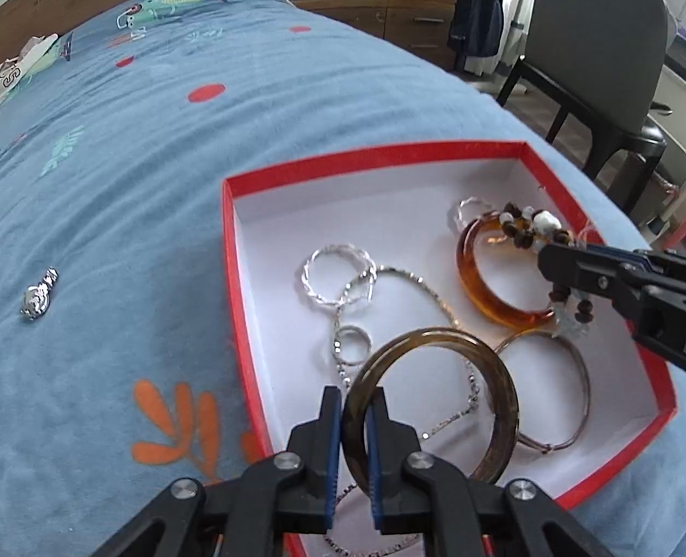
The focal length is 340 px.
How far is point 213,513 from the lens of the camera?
5.9 cm

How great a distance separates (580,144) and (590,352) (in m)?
1.62

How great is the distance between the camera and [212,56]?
1.317 feet

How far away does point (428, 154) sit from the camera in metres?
0.19

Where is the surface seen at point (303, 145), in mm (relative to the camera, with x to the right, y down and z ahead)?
(-31, -103, 243)

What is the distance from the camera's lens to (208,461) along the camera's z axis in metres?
0.13

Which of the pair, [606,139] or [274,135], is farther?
[606,139]

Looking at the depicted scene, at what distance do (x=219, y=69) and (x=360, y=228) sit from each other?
1.136 feet

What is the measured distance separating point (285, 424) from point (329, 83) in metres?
0.32

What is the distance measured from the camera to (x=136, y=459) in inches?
4.80

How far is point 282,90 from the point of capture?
300mm

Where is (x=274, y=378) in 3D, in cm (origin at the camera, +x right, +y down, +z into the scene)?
(-3.3, 4.7, 15.1)

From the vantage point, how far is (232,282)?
0.451ft

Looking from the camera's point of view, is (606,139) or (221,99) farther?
(606,139)

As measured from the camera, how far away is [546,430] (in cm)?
13.5

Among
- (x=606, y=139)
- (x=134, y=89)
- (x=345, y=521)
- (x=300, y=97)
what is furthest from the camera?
(x=606, y=139)

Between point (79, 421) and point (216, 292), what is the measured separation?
111mm

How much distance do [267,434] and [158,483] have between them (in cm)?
7.0

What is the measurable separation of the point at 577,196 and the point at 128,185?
37.7 centimetres

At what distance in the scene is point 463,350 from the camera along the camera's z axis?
0.392 feet

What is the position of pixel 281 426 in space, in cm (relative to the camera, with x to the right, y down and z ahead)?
(-2.8, 6.6, 13.8)

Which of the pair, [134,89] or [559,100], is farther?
[559,100]

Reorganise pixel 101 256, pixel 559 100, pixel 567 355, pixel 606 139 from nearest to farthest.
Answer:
pixel 567 355, pixel 101 256, pixel 606 139, pixel 559 100
